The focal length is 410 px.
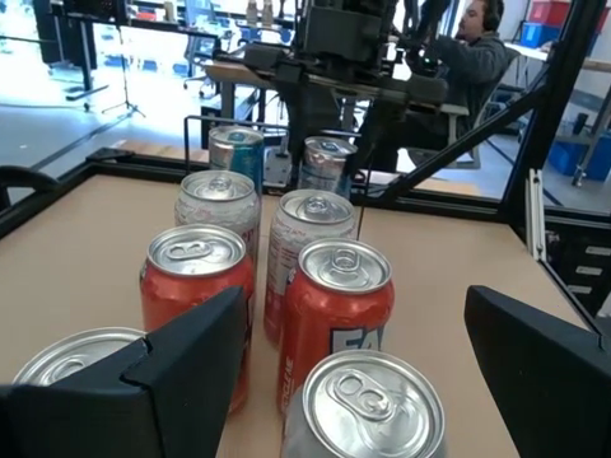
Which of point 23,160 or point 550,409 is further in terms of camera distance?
point 23,160

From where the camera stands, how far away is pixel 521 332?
0.080 metres

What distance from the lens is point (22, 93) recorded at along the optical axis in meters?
3.753

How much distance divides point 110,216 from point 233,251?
16.45 inches

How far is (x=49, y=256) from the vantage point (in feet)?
1.620

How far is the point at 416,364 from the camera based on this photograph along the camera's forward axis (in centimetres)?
41.2

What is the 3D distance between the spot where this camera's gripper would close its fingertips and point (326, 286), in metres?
0.113

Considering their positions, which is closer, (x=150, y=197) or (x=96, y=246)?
(x=96, y=246)

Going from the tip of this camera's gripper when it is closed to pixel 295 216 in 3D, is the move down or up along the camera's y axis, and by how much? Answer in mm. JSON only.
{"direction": "up", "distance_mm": 29}

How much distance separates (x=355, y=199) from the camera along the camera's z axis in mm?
706

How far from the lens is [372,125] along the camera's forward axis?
386mm

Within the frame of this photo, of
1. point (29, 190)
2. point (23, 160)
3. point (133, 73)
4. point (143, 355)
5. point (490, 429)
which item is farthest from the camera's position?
point (133, 73)

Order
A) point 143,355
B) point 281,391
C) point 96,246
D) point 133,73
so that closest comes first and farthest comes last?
1. point 143,355
2. point 281,391
3. point 96,246
4. point 133,73

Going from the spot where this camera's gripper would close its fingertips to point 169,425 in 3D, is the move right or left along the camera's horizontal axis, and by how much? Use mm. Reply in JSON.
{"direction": "left", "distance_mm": 35}

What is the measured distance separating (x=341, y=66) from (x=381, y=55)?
3.4 cm

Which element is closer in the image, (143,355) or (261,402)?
(143,355)

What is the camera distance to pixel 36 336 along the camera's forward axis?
0.386 metres

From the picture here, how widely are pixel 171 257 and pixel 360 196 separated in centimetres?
50.9

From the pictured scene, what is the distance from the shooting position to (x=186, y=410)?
70 mm

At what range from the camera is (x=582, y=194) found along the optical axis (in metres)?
3.201

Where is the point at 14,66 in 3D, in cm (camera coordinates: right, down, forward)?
(-304.0, -169.8, 437.8)

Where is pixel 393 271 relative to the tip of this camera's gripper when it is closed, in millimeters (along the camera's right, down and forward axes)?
(105, 37, 440)

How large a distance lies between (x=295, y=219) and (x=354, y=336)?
106mm

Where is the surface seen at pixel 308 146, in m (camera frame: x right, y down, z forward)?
(0.003, -0.079, 0.399)

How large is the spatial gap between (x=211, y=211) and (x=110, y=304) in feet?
0.713

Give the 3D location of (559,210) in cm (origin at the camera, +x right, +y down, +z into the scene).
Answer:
(46.6, -3.4, 73.6)

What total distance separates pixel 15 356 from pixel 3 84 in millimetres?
4603
